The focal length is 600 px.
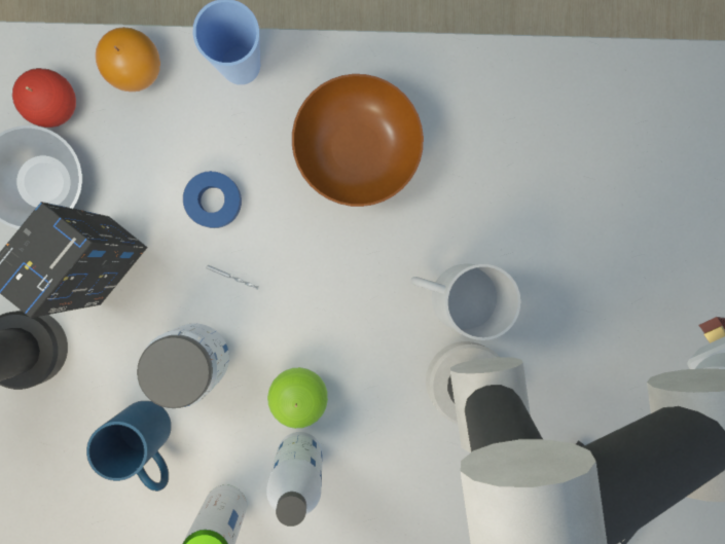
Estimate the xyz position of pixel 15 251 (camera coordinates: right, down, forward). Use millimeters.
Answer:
(-326, -19, 557)

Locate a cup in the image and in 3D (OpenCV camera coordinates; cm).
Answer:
(229, 39), at (-15.8, -27.7, 71.3)

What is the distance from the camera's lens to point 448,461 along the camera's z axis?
0.76 meters

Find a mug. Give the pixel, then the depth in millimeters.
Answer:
(474, 299), 755 millimeters

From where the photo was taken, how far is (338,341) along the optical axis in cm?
75.0

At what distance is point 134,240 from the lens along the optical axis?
71.2 cm

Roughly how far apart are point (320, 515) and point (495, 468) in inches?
18.52

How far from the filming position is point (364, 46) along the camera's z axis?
74.7 cm

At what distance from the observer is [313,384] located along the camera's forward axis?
694 millimetres

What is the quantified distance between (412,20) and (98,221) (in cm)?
96.0

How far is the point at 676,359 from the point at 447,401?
1.012 feet

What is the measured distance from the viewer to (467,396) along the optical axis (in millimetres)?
609

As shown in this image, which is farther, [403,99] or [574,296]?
[574,296]

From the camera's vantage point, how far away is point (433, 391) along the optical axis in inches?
28.45

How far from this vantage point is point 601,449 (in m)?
0.39

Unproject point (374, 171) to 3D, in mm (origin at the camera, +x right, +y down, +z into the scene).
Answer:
(15, -125, 745)

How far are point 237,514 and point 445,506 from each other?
0.26 metres

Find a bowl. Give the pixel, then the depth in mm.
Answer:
(357, 140), 744 mm

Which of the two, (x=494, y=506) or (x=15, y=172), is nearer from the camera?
(x=494, y=506)

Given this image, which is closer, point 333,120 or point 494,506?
point 494,506
